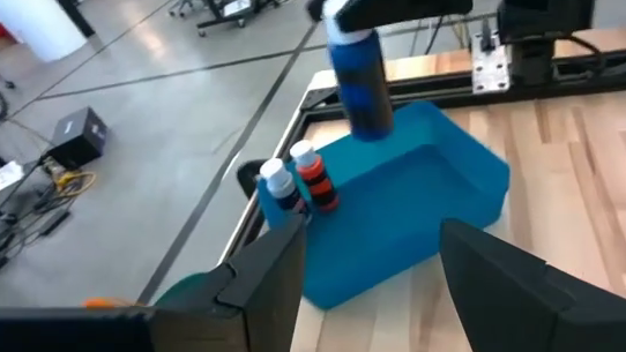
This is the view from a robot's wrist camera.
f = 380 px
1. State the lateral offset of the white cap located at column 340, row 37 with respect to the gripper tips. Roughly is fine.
Left 0.01 metres.
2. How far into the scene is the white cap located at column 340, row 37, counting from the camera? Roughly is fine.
0.22 metres.
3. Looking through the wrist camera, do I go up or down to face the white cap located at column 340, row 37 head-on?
Up.
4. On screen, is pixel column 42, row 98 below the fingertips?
No.
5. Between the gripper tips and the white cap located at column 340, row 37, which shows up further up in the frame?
The white cap located at column 340, row 37.
